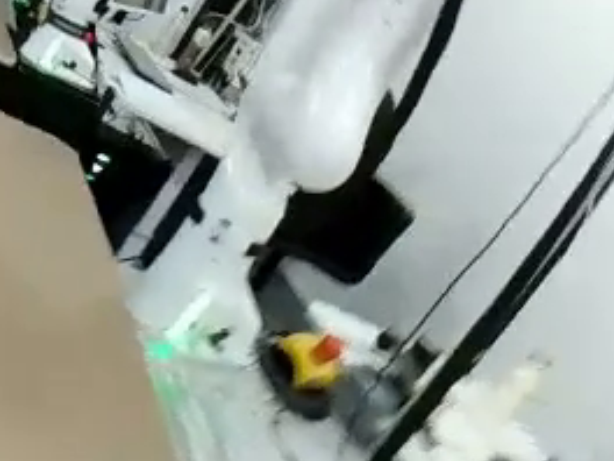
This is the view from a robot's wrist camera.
1. Compared with the point at (498, 164), is the point at (196, 376) farther from the camera? Reply YES or NO.
NO.
2. Compared with the point at (336, 182), is the point at (254, 33) farther from the camera? Reply YES or NO.
YES.
3. Compared with the point at (445, 380), is the point at (459, 166) farther from the camera? Reply YES or NO.
YES.
4. distance camera the point at (326, 441)
1.21 metres.
5. Quick check: how far is the point at (445, 380) from the point at (254, 33)?
4.75 metres.
6. how far the point at (459, 166) from the point at (326, 441)
2.74 metres.
